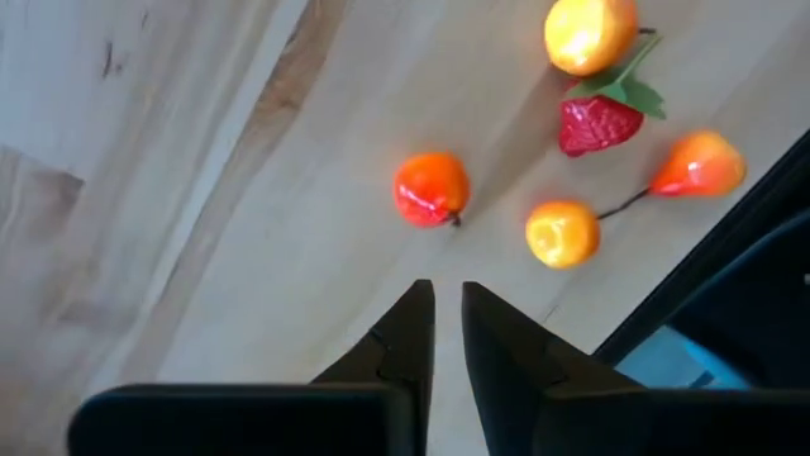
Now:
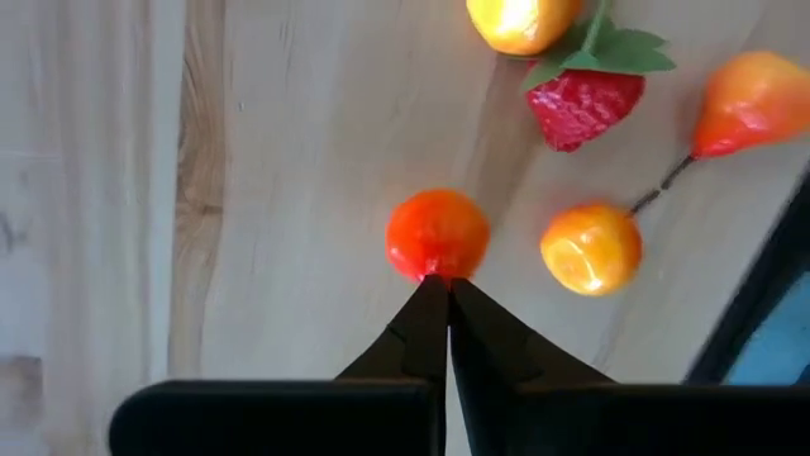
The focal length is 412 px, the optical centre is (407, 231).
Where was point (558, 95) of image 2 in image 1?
[586, 110]
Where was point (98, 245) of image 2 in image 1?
[181, 99]
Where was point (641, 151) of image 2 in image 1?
[616, 176]
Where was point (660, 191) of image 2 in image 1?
[618, 210]
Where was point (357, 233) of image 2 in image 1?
[396, 165]
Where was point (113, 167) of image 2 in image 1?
[224, 39]
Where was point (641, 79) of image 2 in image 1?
[642, 118]
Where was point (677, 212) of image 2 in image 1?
[624, 230]
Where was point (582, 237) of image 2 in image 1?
[561, 223]
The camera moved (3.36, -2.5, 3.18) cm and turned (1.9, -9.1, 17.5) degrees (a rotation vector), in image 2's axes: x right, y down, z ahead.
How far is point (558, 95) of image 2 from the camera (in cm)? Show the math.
In image 1: (586, 110)
Lens distortion: small
With the camera's turn undone = (586, 110) rotated by (-1.9, 9.1, -17.5) degrees = (619, 54)
Shift in x = 619 - 558 = 61 px
Pixels from centre = 619 - 407 = 212 px
Depth = (focal length * move right - pixels from centre * move ahead) / shift = (412 * 3.36 - 212 * 3.18) / 61 = (1384.32 - 674.16) / 61 = 710.16 / 61 = 11.6 cm
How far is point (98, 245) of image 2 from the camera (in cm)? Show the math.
In image 1: (181, 99)
Lens distortion: small
With the camera's turn undone = (181, 99) rotated by (-1.9, 9.1, -17.5) degrees = (236, 181)
Shift in x = 236 - 98 = 138 px
Pixels from centre = 236 - 407 = -171 px
Depth = (focal length * move right - pixels from centre * move ahead) / shift = (412 * 3.36 - (-171) * 3.18) / 138 = (1384.32 - (-543.78)) / 138 = 1928.1 / 138 = 14.0 cm
